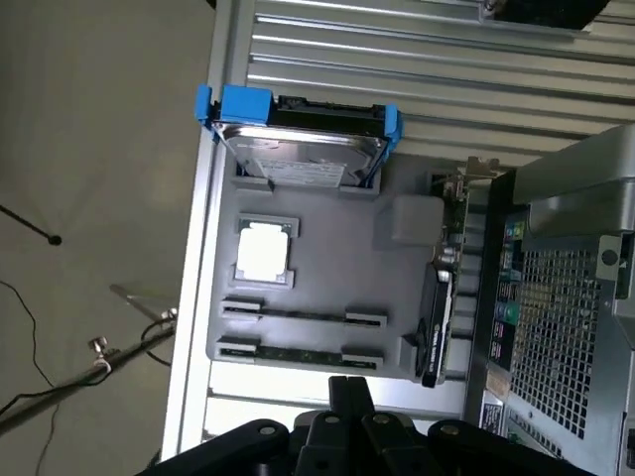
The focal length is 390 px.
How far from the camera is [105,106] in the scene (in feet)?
4.095

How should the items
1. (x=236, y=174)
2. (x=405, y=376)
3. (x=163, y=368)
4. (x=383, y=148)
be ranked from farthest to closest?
(x=163, y=368) → (x=405, y=376) → (x=236, y=174) → (x=383, y=148)

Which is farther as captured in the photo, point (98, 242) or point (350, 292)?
point (98, 242)

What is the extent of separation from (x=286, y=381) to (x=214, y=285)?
112 millimetres

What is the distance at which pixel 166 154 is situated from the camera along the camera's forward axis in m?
1.237

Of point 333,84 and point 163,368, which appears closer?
point 333,84

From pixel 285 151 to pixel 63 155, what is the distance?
1295 mm

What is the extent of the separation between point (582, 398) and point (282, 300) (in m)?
0.233

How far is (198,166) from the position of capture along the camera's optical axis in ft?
1.215

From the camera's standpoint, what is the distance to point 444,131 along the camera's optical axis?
374 millimetres

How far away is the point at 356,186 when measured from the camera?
330 mm

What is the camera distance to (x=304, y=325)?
14.09 inches

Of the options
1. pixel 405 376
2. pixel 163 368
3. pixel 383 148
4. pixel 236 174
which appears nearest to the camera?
pixel 383 148

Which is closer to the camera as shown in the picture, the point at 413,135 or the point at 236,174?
the point at 236,174

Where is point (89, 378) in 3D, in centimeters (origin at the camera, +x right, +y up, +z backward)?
(-28.0, -16.8, -47.8)

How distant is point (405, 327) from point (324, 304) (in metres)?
0.076

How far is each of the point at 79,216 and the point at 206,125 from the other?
3.992 feet

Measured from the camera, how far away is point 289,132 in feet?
0.712

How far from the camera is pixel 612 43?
37.7 centimetres

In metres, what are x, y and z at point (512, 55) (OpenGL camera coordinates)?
(0.190, 0.183, -0.376)

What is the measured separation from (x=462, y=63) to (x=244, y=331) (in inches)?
12.97

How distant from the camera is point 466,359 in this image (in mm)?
361

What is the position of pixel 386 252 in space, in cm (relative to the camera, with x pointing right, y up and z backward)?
(6.4, -0.9, -36.1)
